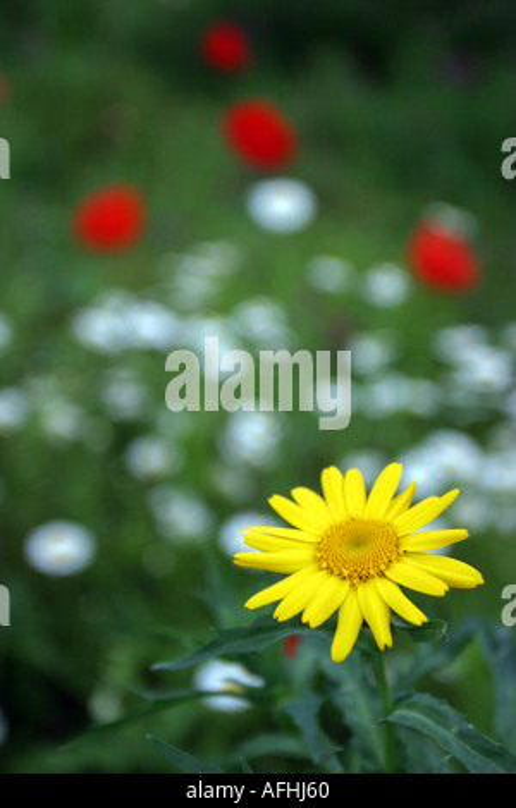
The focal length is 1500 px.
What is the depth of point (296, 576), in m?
0.295
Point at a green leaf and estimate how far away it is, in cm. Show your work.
Location: (236, 642)
Endpoints: (153, 669), (312, 630)
Size in the image = sqrt((312 - 153)^2 + (669 - 630)^2) = 164 px
Real size ≈ 3.3 cm
Distance = focal length * real size / size in the image = 1500 * 3.3 / 164 = 30.2 cm
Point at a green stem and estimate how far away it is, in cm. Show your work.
Location: (386, 714)
Endpoints: (379, 650), (391, 772)
Size in the image = sqrt((391 - 379)^2 + (772 - 650)^2) = 123 px
Real size ≈ 2.6 cm
Distance = focal length * real size / size in the image = 1500 * 2.6 / 123 = 31.7 cm
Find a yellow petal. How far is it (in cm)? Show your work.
Location: (276, 561)
Endpoints: (234, 561), (313, 557)
Size in the image = sqrt((313 - 234)^2 + (561 - 557)^2) = 79 px
Real size ≈ 1.6 cm
Distance = focal length * real size / size in the image = 1500 * 1.6 / 79 = 30.4 cm
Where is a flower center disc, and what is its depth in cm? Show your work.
Location: (358, 549)
Endpoints: (317, 556), (398, 544)
Size in the image = sqrt((398 - 317)^2 + (556 - 544)^2) = 82 px
Real size ≈ 1.6 cm
Distance = focal length * real size / size in the image = 1500 * 1.6 / 82 = 29.3 cm
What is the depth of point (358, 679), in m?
0.352
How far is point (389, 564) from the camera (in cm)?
29.5
